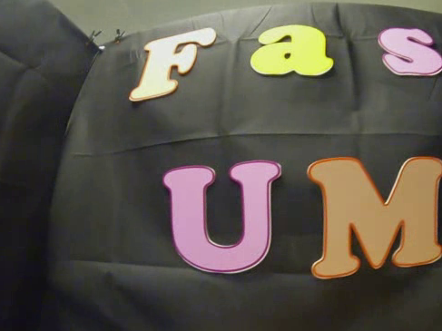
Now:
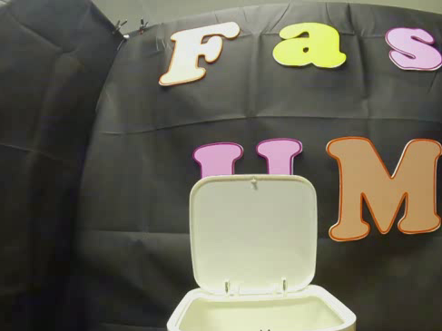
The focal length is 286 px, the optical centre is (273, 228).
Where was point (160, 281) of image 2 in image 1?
[131, 313]
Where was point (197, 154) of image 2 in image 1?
[167, 179]
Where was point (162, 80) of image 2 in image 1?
[133, 95]
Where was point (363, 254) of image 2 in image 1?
[351, 290]
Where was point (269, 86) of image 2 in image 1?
[245, 99]
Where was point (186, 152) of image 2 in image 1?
[156, 176]
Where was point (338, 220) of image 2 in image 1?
[323, 256]
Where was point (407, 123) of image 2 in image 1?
[403, 138]
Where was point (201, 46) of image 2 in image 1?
[175, 56]
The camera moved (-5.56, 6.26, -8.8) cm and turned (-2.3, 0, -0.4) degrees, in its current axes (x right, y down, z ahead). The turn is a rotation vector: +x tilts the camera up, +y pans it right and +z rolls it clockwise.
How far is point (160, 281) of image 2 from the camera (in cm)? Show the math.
Match in image 1: (131, 313)
Lens distortion: too large to triangulate
Depth by eye ≈ 80.1 cm
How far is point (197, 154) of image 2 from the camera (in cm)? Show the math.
Match in image 1: (167, 179)
Lens distortion: too large to triangulate
Depth by eye ≈ 75.3 cm
